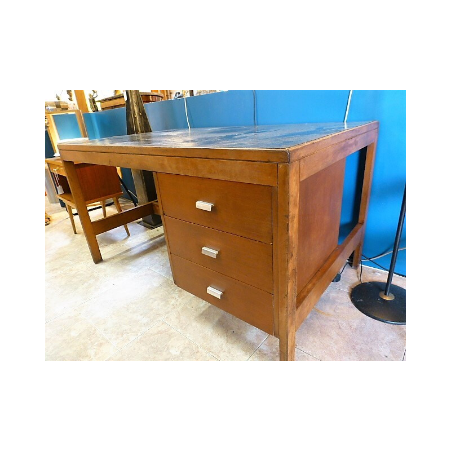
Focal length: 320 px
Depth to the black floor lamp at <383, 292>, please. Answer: Roughly 174 cm.
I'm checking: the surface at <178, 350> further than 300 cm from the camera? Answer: No.
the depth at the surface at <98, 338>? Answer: Roughly 164 cm.
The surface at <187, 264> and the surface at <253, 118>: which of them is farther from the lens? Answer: The surface at <253, 118>.
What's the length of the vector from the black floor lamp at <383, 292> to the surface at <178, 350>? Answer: Roughly 112 cm.
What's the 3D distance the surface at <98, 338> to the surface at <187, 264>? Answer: Roughly 63 cm.
